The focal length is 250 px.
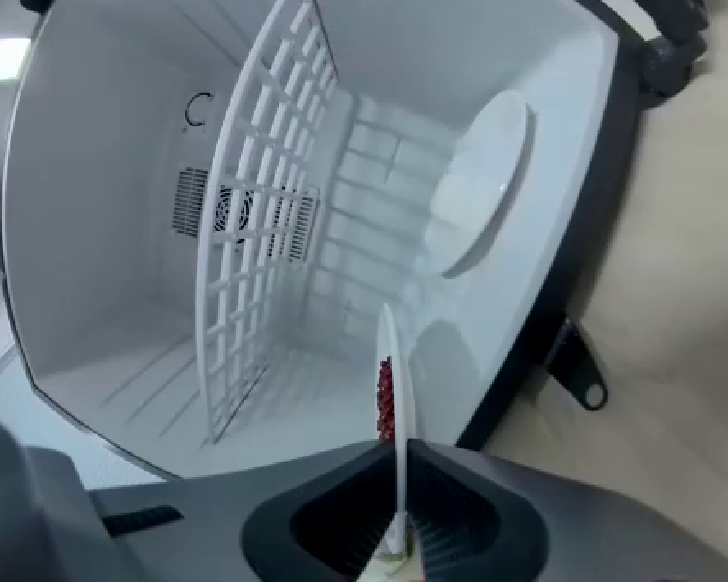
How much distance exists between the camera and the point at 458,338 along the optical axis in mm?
152

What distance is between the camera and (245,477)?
6.4 centimetres

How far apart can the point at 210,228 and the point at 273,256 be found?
0.126 metres

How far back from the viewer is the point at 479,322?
13.3cm

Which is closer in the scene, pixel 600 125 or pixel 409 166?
pixel 600 125

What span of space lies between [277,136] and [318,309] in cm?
21.3

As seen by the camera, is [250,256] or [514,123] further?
[250,256]

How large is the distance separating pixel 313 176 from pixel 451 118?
0.171 meters

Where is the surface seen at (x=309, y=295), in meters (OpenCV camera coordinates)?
(-0.074, 0.006, 0.335)

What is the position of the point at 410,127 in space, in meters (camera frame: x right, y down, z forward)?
(0.048, -0.194, 0.267)

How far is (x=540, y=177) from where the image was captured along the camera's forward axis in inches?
4.09

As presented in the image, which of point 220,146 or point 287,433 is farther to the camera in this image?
point 287,433

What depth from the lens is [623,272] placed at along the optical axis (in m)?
0.090

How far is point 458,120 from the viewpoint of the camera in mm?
239

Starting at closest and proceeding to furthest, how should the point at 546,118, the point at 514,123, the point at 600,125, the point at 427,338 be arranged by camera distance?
the point at 600,125 < the point at 546,118 < the point at 514,123 < the point at 427,338

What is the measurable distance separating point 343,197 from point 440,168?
0.120m

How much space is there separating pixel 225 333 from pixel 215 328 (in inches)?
0.48

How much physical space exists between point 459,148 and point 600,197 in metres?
0.182

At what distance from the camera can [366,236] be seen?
0.308m

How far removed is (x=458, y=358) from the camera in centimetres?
14.6

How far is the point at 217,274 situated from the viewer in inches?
13.10

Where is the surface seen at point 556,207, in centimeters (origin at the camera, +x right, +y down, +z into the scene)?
(8.6, -4.2, 9.2)

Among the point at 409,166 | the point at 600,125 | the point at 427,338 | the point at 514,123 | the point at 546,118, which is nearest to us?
the point at 600,125
